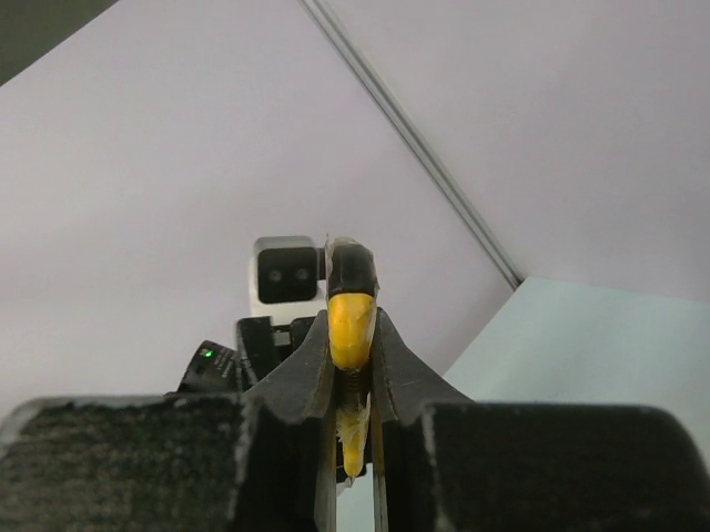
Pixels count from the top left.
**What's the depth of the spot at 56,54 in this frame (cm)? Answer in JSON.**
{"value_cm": 69.0}

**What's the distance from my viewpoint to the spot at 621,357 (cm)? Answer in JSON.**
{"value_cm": 70.1}

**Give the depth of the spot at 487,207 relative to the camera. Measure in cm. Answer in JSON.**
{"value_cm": 92.9}

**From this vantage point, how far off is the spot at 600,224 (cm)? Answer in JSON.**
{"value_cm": 70.9}

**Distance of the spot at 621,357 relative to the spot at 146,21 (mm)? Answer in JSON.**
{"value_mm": 973}

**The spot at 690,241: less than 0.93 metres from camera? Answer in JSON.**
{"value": true}

